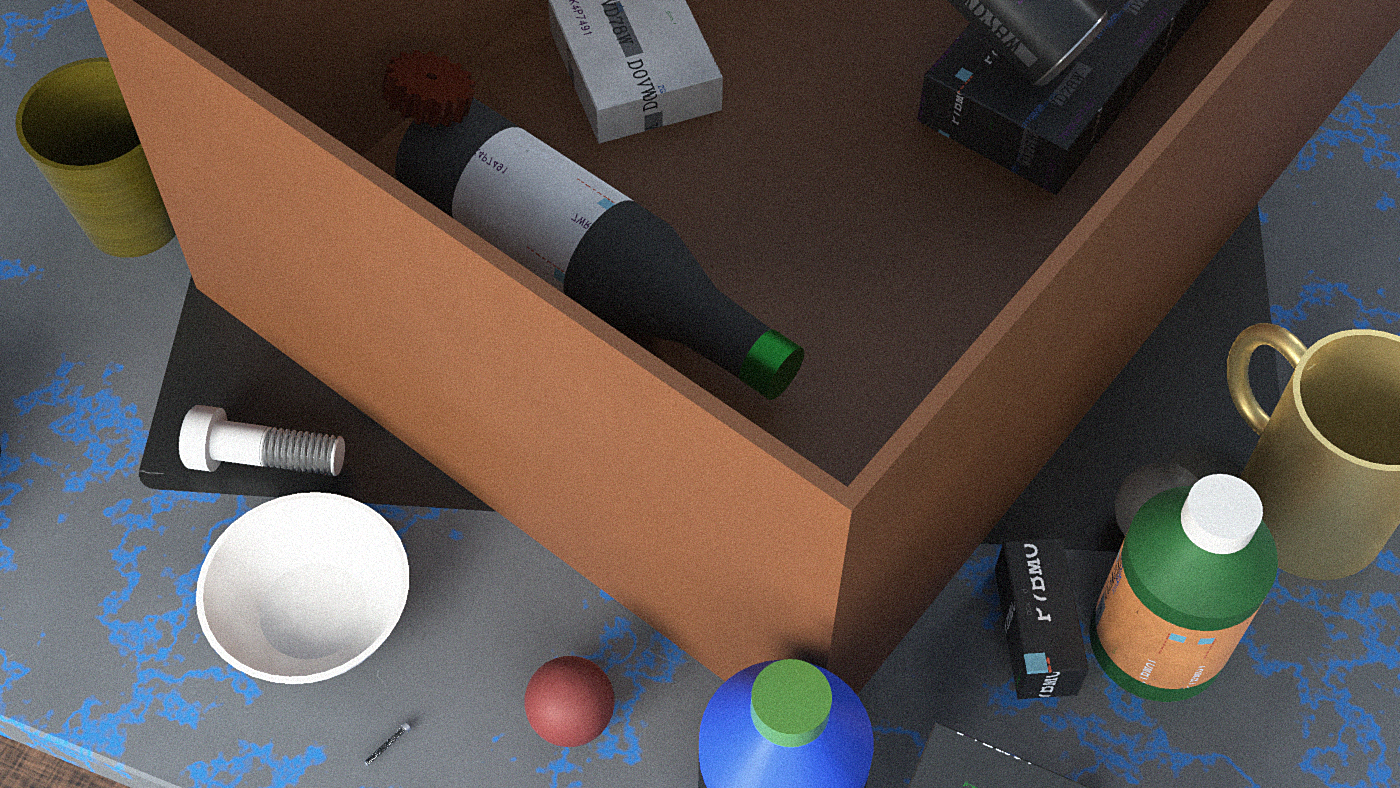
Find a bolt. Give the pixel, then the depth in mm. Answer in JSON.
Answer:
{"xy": [254, 445], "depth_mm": 879}

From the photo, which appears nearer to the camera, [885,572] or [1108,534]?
[885,572]

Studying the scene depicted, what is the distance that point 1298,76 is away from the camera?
0.879 m

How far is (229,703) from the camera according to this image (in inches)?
32.87

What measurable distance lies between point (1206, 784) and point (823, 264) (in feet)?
1.062

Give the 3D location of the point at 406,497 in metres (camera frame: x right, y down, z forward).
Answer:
(-0.142, 0.050, 0.892)

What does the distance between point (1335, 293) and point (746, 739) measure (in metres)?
0.446

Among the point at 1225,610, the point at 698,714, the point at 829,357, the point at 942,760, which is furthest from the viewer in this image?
the point at 829,357

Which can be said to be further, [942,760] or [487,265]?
[487,265]

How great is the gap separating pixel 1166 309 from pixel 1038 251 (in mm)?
73

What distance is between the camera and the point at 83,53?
41.10 inches

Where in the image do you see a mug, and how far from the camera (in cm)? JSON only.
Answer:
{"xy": [1308, 475], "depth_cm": 81.2}

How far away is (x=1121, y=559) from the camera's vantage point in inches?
31.22

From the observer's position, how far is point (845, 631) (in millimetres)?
741

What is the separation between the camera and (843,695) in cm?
72.3

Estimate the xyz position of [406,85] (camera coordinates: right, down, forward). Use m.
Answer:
(-0.145, -0.153, 0.915)

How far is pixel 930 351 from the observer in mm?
935

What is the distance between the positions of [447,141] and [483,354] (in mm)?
207

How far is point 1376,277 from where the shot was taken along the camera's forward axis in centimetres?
96.6
